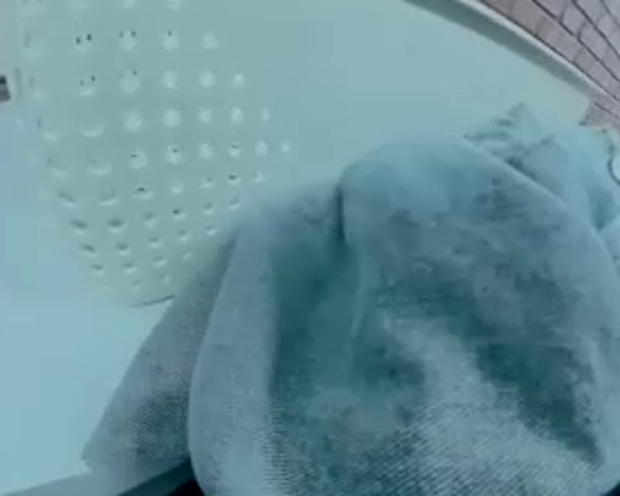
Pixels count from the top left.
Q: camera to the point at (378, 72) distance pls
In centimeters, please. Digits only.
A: 39.3
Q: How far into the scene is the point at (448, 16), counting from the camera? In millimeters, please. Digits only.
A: 398
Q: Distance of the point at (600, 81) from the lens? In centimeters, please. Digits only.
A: 76.4
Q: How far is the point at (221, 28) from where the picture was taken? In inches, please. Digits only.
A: 11.6
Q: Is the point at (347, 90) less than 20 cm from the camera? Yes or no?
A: No.
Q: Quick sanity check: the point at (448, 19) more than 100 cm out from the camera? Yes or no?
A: No.
